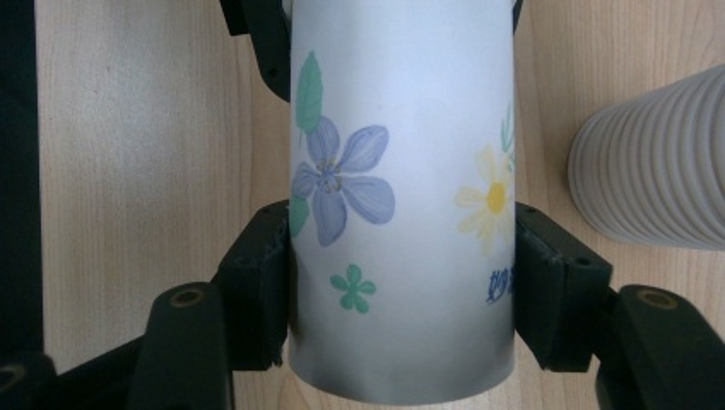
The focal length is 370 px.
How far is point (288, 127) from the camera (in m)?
0.170
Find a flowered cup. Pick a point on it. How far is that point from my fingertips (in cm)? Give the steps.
Where the fingertips would meet: at (391, 226), depth ≈ 11.2 cm
Flowered cup: at (400, 139), depth ≈ 6.5 cm
Ahead = object depth - fingertip depth = 6.5 - 11.2 = -4.7 cm
Right of the fingertips ≈ -0.2 cm
Down from the fingertips ≈ -1.8 cm
Distance = √(ahead² + right² + down²) = √((-4.7)² + (-0.2)² + (-1.8)²) = 5.0 cm
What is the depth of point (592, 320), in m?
0.068
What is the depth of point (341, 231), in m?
0.069
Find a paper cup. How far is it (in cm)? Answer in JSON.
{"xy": [648, 149], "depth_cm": 14.1}
